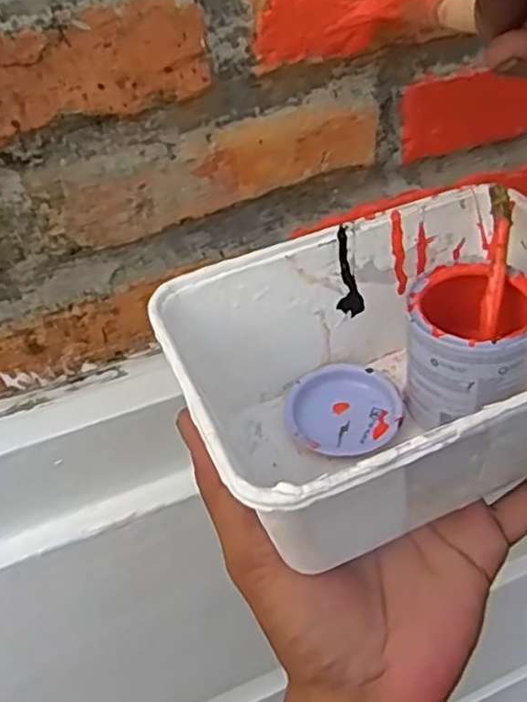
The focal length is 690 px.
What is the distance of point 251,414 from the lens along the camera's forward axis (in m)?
0.324

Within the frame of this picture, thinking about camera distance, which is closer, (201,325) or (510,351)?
(510,351)

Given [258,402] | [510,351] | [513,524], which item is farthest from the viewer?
[258,402]

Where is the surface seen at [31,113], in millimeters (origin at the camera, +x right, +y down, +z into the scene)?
(-85, -88, 259)

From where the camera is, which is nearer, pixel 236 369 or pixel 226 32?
pixel 226 32

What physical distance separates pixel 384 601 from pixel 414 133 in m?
0.214

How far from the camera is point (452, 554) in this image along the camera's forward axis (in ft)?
0.953

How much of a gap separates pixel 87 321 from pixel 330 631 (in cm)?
17.1

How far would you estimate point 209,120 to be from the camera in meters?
0.292

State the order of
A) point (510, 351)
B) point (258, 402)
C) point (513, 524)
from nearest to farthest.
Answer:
point (510, 351) < point (513, 524) < point (258, 402)

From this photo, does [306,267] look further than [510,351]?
Yes

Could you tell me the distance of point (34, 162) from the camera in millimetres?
274

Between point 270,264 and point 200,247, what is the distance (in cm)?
4.9

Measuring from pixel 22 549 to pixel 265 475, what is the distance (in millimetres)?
142

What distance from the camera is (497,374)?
26.7 cm

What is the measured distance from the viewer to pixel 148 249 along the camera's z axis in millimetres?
320

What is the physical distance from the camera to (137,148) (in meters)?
0.285

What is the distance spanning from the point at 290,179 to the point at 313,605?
184 mm

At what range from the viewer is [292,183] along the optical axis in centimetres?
32.1

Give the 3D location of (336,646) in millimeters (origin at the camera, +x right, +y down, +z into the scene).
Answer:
(29, 114, 270)

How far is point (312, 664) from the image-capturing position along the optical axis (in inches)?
10.62

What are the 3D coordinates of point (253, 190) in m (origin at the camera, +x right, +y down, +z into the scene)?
(-0.004, -0.074, 0.315)

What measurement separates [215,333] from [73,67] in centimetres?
11.7
